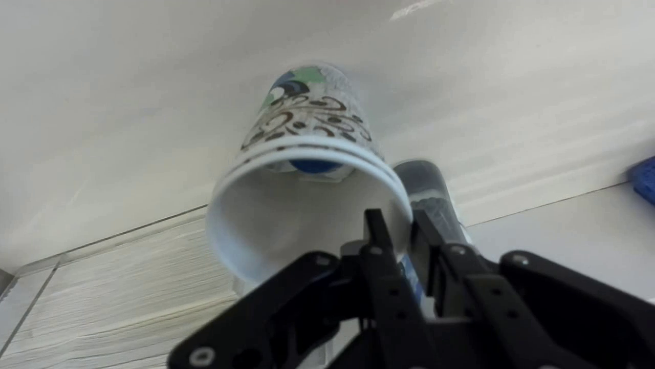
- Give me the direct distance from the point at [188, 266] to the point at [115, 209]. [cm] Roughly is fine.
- 9 cm
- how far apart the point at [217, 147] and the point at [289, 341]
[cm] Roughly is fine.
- 20 cm
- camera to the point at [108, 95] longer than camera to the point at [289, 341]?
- yes
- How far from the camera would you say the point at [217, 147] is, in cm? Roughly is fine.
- 28 cm
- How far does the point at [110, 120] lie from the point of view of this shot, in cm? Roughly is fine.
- 26 cm
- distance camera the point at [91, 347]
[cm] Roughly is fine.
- 26 cm
